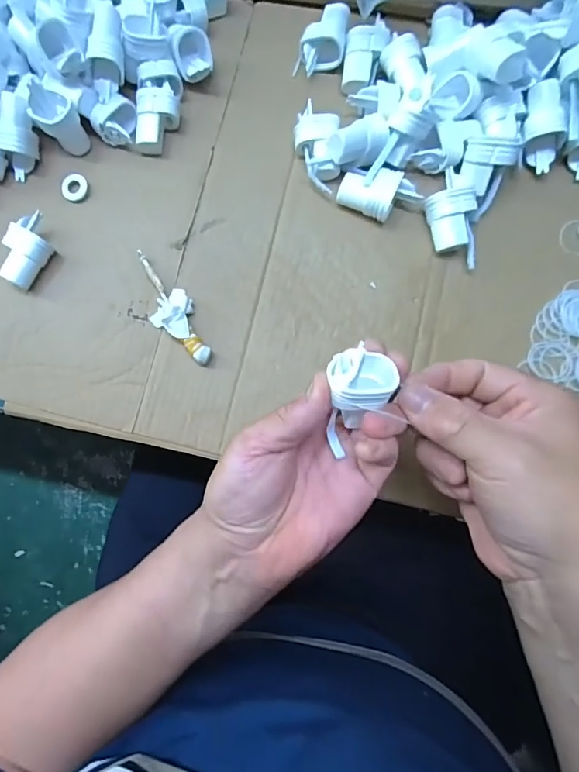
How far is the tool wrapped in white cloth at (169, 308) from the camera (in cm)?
36.4
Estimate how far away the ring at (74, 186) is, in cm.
38.9
